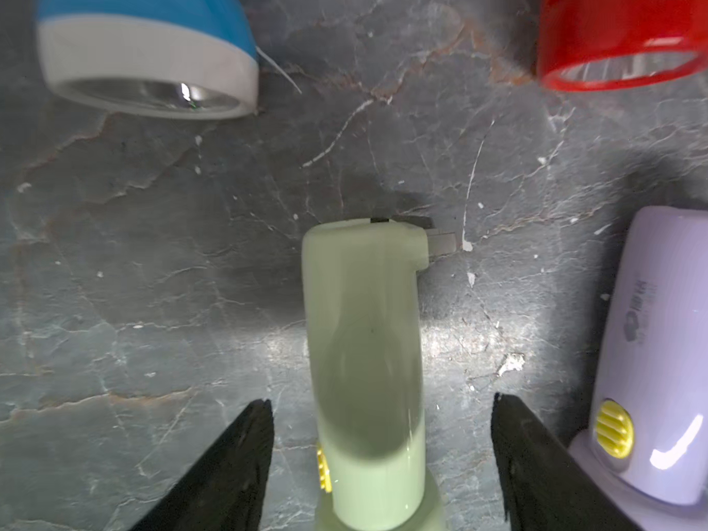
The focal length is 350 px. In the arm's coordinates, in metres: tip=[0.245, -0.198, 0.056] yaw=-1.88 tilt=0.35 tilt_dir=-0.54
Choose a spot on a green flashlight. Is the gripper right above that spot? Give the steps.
Green flashlight: pixel (365, 337)
Going straight down, the gripper lands at: (383, 409)
Gap right in the picture ~ -0.005 m
Gap up in the picture ~ 0.019 m
Picture right, in the arm's axes = (cos(yaw), sin(yaw)) = (cos(-1.88), sin(-1.88)) = (-0.304, -0.953)
Picture up, in the arm's axes = (-sin(yaw), cos(yaw)) = (0.953, -0.304)
Move = gap right * picture right + gap up * picture up = -0.005 * (-0.304, -0.953) + 0.019 * (0.953, -0.304) = (0.020, -0.001) m
Goal = tip + move = (0.245, -0.198) + (0.020, -0.001) = (0.265, -0.199) m
Length of the move = sqrt(0.020**2 + (-0.001)**2) = 0.02002 m
Lined up (within 0.02 m)? 0.02002 >= 0.02, so no
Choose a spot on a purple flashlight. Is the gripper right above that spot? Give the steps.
Purple flashlight: pixel (682, 359)
Going straight down, the gripper lands at: (383, 409)
Gap right in the picture ~ 0.092 m
Gap up in the picture ~ 0.010 m
Picture right, in the arm's axes = (cos(yaw), sin(yaw)) = (cos(-1.88), sin(-1.88)) = (-0.304, -0.953)
Picture up, in the arm's axes = (-sin(yaw), cos(yaw)) = (0.953, -0.304)
Move = gap right * picture right + gap up * picture up = 0.092 * (-0.304, -0.953) + 0.010 * (0.953, -0.304) = (-0.018, -0.091) m
Goal = tip + move = (0.245, -0.198) + (-0.018, -0.091) = (0.227, -0.289) m
Length of the move = sqrt((-0.018)**2 + (-0.091)**2) = 0.093 m
Lined up (within 0.02 m)? 0.093 >= 0.02, so no
